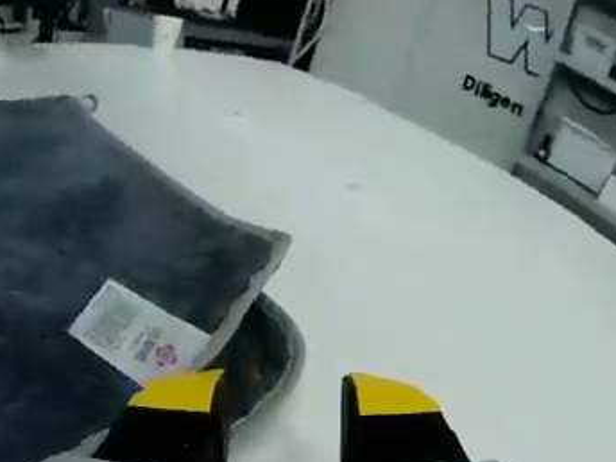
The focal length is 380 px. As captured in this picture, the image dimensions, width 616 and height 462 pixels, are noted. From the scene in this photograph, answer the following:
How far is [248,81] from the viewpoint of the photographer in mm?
702

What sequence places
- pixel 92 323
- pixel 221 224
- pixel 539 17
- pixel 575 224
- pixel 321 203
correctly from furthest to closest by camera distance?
pixel 539 17, pixel 575 224, pixel 321 203, pixel 221 224, pixel 92 323

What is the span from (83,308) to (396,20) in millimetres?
2754

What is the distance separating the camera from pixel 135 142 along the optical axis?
32.1 cm

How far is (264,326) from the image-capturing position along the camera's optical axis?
0.18 meters

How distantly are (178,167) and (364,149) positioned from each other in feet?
0.98

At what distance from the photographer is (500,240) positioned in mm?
404

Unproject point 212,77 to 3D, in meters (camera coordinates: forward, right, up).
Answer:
(0.644, -0.175, 0.283)

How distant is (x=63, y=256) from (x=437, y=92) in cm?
264.4

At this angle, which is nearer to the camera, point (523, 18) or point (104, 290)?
point (104, 290)

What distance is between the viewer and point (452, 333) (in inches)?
9.16

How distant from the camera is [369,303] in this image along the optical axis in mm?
235

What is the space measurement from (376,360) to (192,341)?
0.10 metres

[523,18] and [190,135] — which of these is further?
[523,18]

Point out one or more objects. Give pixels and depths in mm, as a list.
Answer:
- white label (136, 332): 134 mm

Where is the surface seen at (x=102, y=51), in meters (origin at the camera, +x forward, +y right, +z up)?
(0.628, -0.415, 0.365)

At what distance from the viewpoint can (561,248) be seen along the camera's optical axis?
0.47 metres

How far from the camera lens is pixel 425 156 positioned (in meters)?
0.62
